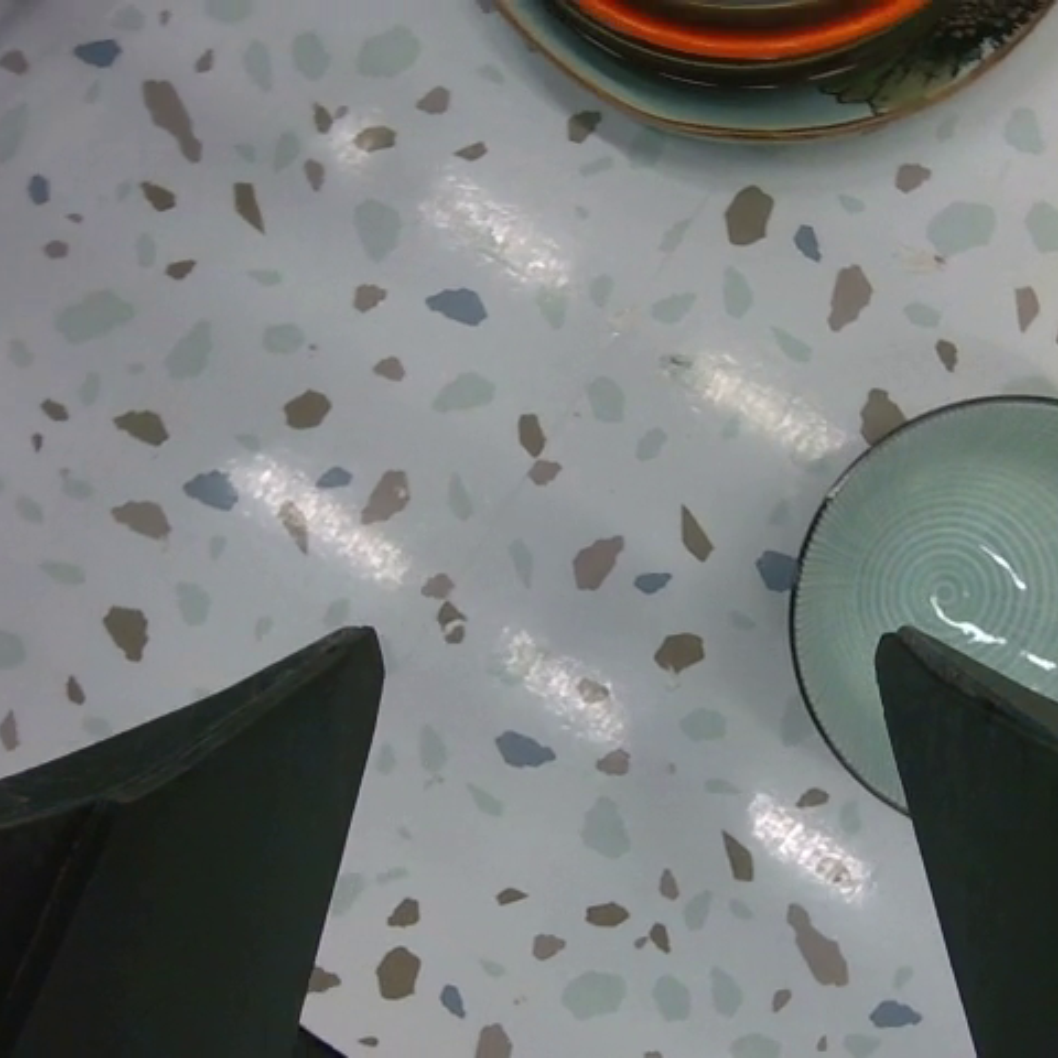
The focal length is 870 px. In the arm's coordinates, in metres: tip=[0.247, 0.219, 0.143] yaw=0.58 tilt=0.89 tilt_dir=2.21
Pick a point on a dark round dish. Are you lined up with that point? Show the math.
Dark round dish: pixel (699, 71)
Going straight down, the gripper lands at: (657, 604)
Error right in the image ≈ 0.014 m
Error up in the image ≈ 0.147 m
Image right, in the arm's axes = (cos(yaw), sin(yaw)) = (cos(0.58), sin(0.58)) = (0.836, 0.548)
Image up, in the arm's axes = (-sin(yaw), cos(yaw)) = (-0.548, 0.836)
Move = error right * image right + error up * image up = 0.014 * (0.836, 0.548) + 0.147 * (-0.548, 0.836) = (-0.069, 0.131) m
Goal = tip + move = (0.247, 0.219) + (-0.069, 0.131) = (0.178, 0.350) m
Length of the move = sqrt((-0.069)^2 + 0.131^2) = 0.148 m
Lined up (within 0.02 m)? 0.148 >= 0.02, so no
